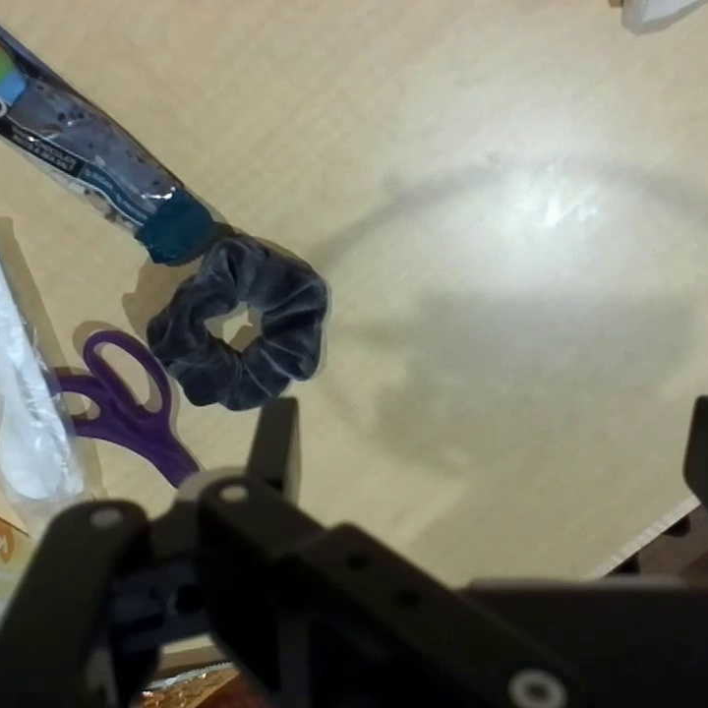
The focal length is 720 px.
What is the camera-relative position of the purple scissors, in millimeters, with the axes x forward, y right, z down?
(425, -130, 45)
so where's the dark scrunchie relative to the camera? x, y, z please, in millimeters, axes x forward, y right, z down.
(401, -42, -19)
